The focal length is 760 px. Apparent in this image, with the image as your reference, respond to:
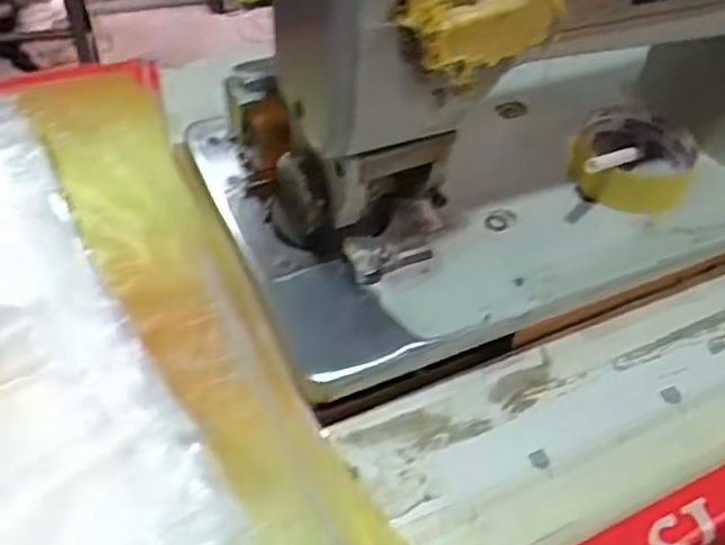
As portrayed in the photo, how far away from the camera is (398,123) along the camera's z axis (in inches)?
15.08

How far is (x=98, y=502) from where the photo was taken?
0.34m

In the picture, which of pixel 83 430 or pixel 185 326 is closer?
pixel 83 430

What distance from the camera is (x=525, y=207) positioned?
0.50 metres

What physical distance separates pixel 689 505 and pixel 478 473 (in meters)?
0.12

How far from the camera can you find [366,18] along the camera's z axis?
0.33 metres

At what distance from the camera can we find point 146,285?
1.491 feet

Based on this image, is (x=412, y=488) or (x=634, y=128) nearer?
(x=412, y=488)

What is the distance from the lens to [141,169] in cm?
52.8

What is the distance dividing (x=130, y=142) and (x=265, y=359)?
0.718 feet

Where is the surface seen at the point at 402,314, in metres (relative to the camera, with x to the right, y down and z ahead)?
(0.023, 0.023, 0.431)

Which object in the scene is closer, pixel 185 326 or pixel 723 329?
pixel 185 326

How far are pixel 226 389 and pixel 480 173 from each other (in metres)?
0.32

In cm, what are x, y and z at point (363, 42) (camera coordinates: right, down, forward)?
(0.0, -10.3, 33.6)

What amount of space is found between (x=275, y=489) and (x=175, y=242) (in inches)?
7.09

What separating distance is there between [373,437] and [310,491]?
0.07 metres

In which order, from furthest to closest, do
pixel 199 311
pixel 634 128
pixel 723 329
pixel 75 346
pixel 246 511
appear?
pixel 634 128, pixel 723 329, pixel 199 311, pixel 75 346, pixel 246 511

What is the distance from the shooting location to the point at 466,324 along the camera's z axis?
1.397 feet

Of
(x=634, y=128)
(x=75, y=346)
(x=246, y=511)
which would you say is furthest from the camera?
(x=634, y=128)

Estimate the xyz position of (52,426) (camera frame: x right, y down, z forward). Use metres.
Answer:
(-0.143, 0.070, 0.363)

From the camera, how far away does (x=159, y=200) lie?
0.51 meters

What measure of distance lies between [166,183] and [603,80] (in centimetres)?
34.3

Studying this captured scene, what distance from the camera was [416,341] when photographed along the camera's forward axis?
0.42 meters
